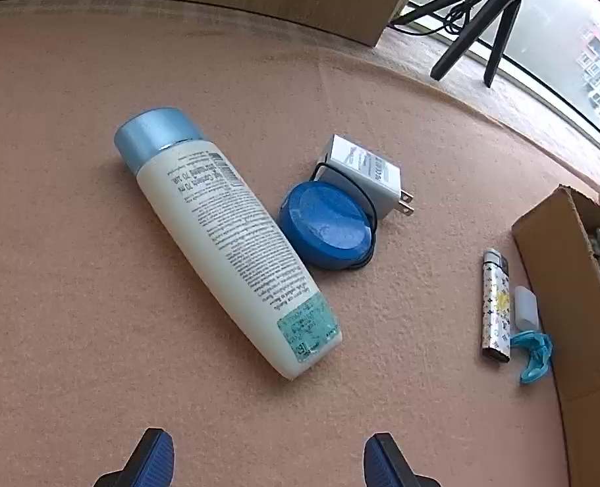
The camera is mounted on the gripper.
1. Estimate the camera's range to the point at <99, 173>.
0.189 metres
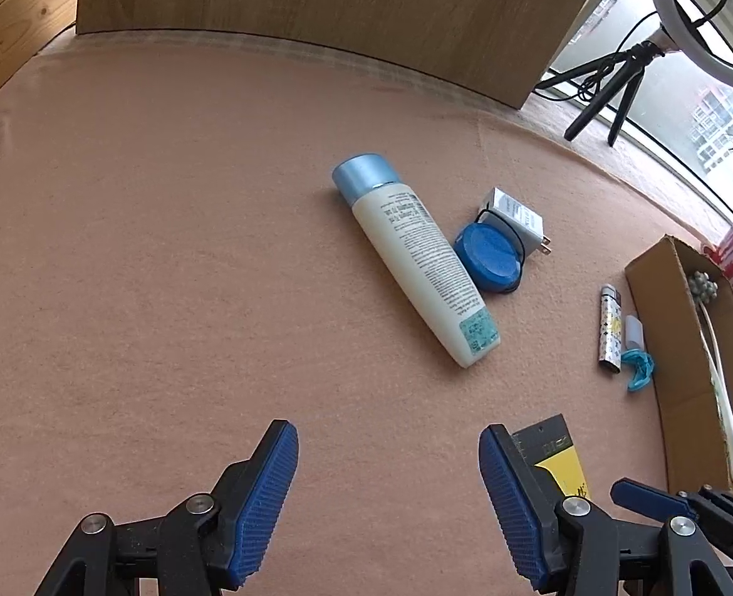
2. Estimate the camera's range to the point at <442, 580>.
0.155 metres
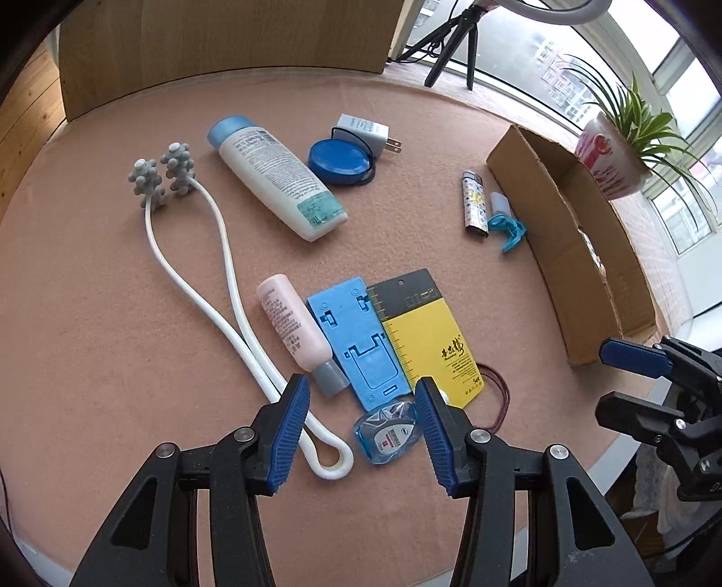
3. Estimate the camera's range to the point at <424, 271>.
0.187 metres
